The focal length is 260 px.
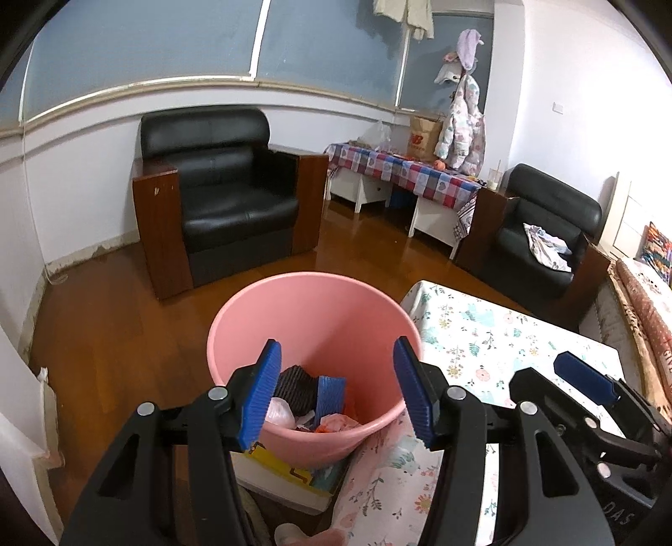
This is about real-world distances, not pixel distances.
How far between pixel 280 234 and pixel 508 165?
1767mm

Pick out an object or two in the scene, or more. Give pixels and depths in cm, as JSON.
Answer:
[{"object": "pink bin", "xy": [313, 294], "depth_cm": 35.3}]

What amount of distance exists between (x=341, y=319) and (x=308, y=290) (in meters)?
0.065

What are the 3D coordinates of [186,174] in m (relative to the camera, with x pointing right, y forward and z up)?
(-0.782, 1.101, 0.531)

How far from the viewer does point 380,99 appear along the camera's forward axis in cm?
204.7

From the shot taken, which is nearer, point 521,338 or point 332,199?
point 521,338

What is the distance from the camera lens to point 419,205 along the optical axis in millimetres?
1677

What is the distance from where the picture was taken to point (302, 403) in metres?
0.341

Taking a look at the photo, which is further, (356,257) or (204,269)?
(356,257)

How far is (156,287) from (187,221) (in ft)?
1.039

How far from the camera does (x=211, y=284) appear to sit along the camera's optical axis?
1.092 m

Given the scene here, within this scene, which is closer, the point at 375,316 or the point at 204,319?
the point at 375,316

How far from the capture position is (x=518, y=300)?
1250 mm

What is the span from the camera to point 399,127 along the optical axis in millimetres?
2317

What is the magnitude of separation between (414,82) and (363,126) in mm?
764

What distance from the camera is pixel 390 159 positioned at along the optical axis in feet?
5.453

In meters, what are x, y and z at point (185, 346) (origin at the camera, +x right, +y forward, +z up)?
(-0.546, 0.790, -0.251)

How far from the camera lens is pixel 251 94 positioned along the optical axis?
1297 mm
